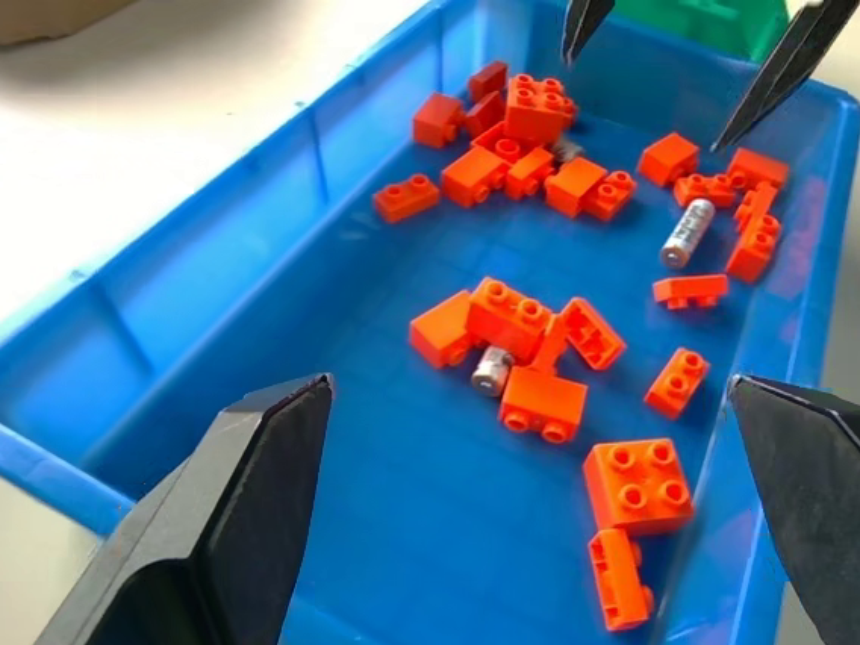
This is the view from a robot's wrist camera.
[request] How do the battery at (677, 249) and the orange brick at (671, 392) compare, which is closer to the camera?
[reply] orange brick
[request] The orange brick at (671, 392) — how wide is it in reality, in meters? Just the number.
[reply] 0.015
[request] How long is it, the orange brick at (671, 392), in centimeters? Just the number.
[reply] 3.0
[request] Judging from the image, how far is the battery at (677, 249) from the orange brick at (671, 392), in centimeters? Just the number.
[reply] 8.2
